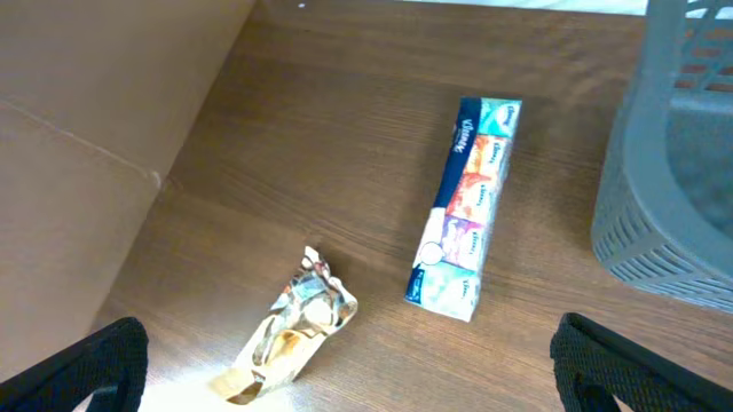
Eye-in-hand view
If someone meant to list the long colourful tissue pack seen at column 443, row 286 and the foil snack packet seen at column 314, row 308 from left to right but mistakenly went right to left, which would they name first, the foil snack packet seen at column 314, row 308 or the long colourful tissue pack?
the long colourful tissue pack
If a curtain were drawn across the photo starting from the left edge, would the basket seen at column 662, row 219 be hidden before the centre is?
no
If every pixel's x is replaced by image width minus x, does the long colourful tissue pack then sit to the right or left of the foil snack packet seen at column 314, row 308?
left
